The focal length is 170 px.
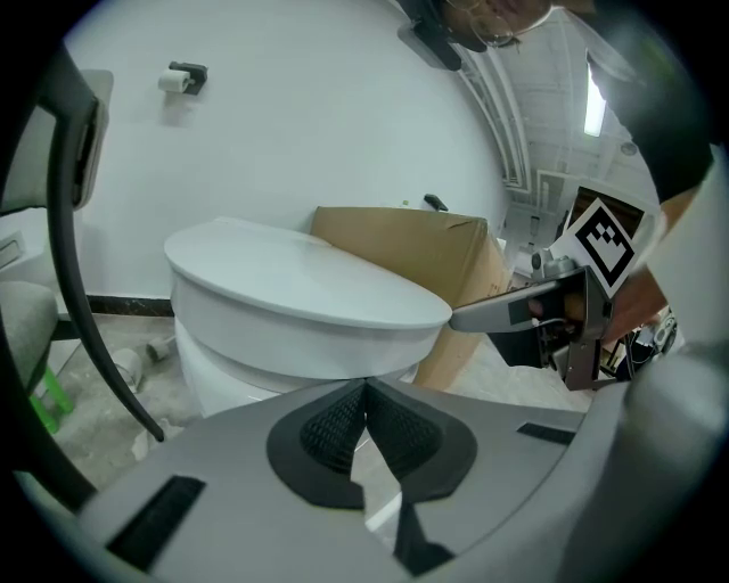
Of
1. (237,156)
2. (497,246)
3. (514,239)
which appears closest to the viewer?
(497,246)

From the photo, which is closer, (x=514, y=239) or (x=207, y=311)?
(x=207, y=311)

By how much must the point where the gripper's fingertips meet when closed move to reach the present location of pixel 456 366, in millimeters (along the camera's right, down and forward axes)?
(302, 194, 385)

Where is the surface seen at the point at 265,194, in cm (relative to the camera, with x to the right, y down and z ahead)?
(-43.5, -44.2, 66.8)

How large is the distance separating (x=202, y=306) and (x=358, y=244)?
1.590ft

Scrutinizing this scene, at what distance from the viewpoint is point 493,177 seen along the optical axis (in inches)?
77.86

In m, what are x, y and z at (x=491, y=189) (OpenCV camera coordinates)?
(2.016, -1.571, 2.064)

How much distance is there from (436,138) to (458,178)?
539 millimetres

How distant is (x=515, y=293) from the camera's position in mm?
122

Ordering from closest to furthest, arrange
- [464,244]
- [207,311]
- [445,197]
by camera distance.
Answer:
[207,311] → [464,244] → [445,197]

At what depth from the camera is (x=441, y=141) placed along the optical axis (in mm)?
1136

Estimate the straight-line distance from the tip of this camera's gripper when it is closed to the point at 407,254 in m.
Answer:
0.33

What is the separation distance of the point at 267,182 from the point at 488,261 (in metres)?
0.88

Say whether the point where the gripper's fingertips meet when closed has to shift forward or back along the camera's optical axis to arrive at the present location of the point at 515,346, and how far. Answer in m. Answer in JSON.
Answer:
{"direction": "forward", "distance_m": 0.035}

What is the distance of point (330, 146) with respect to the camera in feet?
2.40

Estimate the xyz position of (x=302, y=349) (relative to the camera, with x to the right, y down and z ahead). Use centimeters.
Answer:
(-3.3, 3.3, 9.1)

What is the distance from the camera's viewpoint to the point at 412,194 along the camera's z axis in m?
1.20

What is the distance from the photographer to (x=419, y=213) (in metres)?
0.38

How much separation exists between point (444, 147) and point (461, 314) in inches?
70.32

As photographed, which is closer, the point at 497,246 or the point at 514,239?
the point at 497,246

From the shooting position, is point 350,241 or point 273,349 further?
point 350,241

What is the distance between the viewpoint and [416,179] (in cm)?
115.4

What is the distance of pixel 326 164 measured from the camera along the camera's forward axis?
766 mm

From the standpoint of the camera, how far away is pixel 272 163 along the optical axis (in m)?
0.62

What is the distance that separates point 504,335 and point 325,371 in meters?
0.18

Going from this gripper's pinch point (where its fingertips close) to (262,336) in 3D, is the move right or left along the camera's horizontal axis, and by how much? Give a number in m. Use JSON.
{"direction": "left", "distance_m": 0.062}

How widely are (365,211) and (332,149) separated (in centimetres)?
54.9
